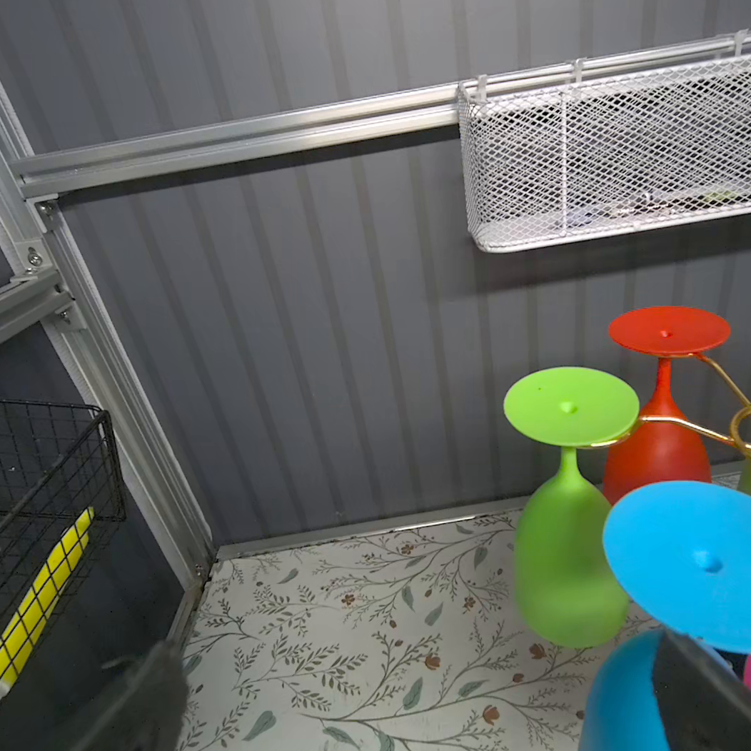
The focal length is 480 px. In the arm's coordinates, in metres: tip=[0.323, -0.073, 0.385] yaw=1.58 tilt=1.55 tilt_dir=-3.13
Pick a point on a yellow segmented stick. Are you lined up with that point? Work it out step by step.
Yellow segmented stick: pixel (35, 607)
Where the gripper would land if it went straight down: below the image
Error right in the image ~ -0.221 m
Error up in the image ~ 0.119 m
Image right, in the arm's axes = (cos(yaw), sin(yaw)) = (cos(1.58), sin(1.58)) = (-0.009, 1.000)
Image up, in the arm's axes = (-sin(yaw), cos(yaw)) = (-1.000, -0.009)
Move = error right * image right + error up * image up = -0.221 * (-0.009, 1.000) + 0.119 * (-1.000, -0.009) = (-0.117, -0.222) m
Target = tip + move = (0.323, -0.073) + (-0.117, -0.222) = (0.206, -0.295) m
Length of the move = sqrt((-0.117)**2 + (-0.222)**2) = 0.251 m
Lined up (within 0.02 m)? 0.251 >= 0.02, so no
